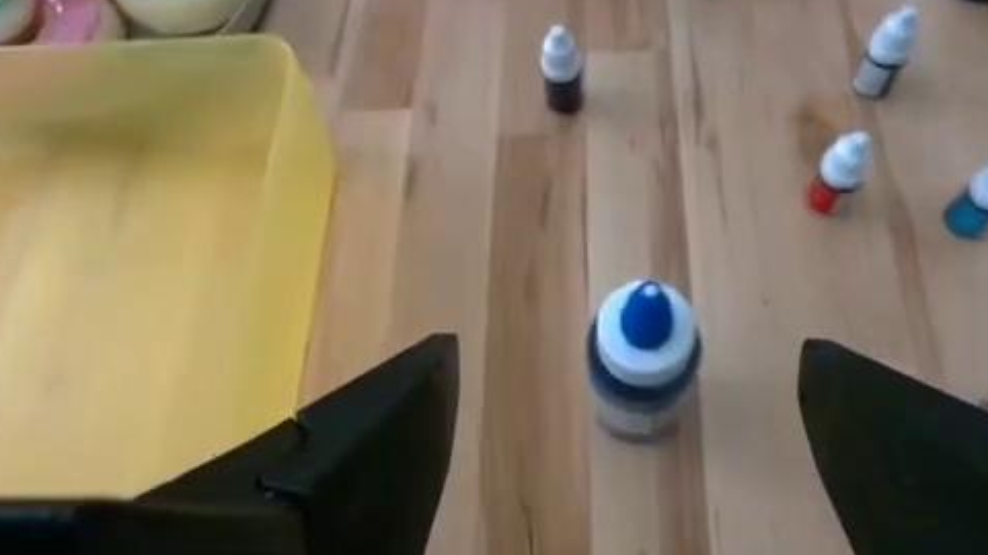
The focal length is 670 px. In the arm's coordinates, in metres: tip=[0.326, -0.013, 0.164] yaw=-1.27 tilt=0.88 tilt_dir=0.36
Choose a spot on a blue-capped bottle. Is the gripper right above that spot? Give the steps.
Blue-capped bottle: pixel (639, 358)
Where the gripper would land: (641, 525)
Error right in the picture ≈ 0.000 m
Error up in the picture ≈ 0.027 m
Picture right, in the arm's axes = (cos(yaw), sin(yaw)) = (cos(-1.27), sin(-1.27)) = (0.296, -0.955)
Picture up, in the arm's axes = (-sin(yaw), cos(yaw)) = (0.955, 0.296)
Move = error right × picture right + error up × picture up = 0.000 × (0.296, -0.955) + 0.027 × (0.955, 0.296) = (0.026, 0.008) m
Target = tip + move = (0.326, -0.013) + (0.026, 0.008) = (0.352, -0.005) m
Length of the move = √(0.026² + 0.008²) = 0.027 m
Lined up (within 0.02 m)? 0.027 ≥ 0.02, so no
